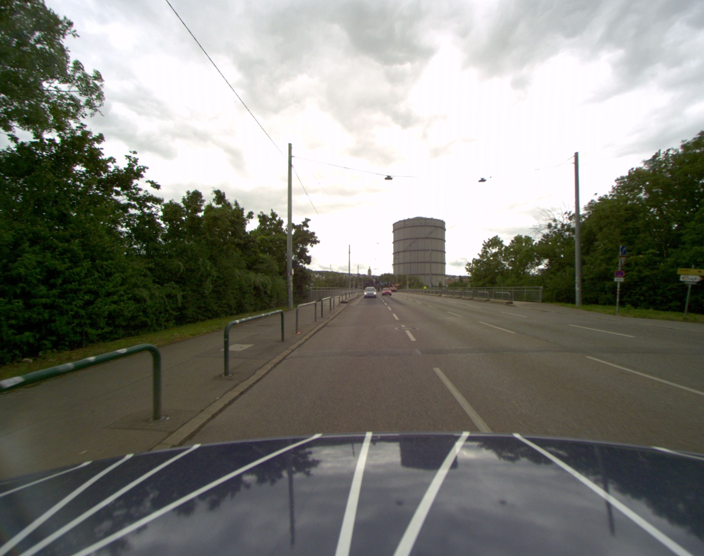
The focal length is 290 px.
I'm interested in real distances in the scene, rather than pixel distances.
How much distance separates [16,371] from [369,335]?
804cm

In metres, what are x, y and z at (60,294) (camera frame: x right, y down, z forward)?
(-6.00, 0.37, 6.35)

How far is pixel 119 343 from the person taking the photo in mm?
8275

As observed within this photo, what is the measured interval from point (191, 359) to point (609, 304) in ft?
87.4

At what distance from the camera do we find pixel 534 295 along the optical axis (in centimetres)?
2366

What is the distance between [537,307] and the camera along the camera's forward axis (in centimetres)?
2035

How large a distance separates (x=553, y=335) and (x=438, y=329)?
12.3ft

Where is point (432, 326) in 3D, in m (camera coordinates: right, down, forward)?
(3.44, 2.03, 11.78)

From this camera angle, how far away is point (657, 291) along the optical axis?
17.8 meters

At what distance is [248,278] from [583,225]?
27543mm

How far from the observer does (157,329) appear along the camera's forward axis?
31.4ft

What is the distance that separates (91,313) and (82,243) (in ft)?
5.07

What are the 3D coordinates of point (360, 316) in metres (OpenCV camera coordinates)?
(0.55, 2.15, 15.95)

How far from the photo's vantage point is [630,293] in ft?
61.7

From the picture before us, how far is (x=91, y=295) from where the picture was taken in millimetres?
7000

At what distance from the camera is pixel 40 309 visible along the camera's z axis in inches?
226

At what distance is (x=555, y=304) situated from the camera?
69.4 ft

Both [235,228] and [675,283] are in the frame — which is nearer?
[235,228]

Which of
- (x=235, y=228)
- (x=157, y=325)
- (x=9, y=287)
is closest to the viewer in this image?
(x=9, y=287)

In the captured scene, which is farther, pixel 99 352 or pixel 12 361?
pixel 99 352

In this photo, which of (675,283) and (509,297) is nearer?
(675,283)

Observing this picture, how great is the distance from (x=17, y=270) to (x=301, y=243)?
17438 mm

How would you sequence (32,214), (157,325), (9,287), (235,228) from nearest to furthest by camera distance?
(9,287), (32,214), (157,325), (235,228)
